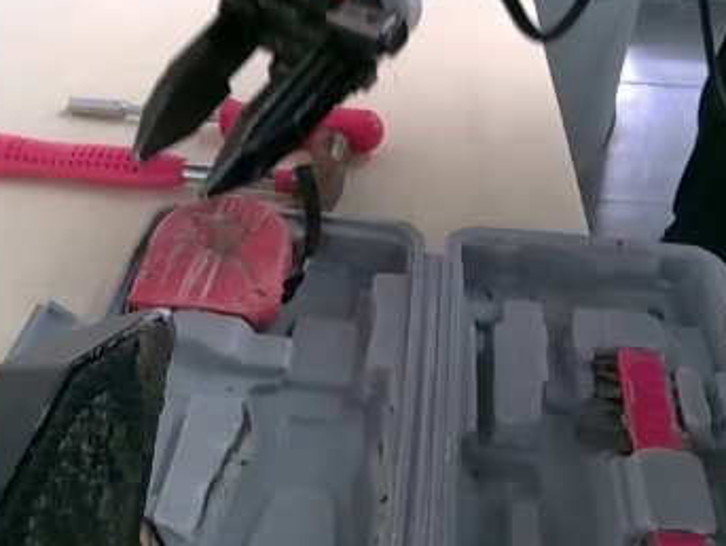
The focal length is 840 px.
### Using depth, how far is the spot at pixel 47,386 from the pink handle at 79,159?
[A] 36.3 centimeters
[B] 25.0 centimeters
[A] 36.3 centimeters

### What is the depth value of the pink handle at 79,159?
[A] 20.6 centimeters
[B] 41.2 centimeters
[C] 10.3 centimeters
[B] 41.2 centimeters

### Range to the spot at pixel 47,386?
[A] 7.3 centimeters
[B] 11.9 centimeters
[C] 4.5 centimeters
[A] 7.3 centimeters

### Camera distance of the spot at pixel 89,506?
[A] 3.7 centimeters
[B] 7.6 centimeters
[B] 7.6 centimeters

